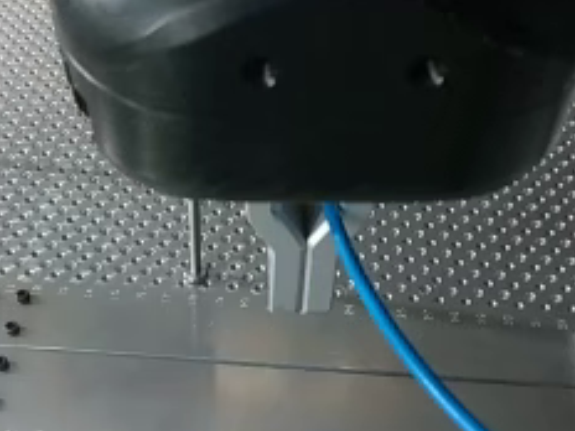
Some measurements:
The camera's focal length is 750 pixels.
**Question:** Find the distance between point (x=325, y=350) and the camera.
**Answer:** around 0.55 metres

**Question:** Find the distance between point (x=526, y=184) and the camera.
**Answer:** around 0.69 metres

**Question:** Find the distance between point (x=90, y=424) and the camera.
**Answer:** around 0.49 metres

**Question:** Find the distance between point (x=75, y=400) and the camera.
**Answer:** around 0.50 metres

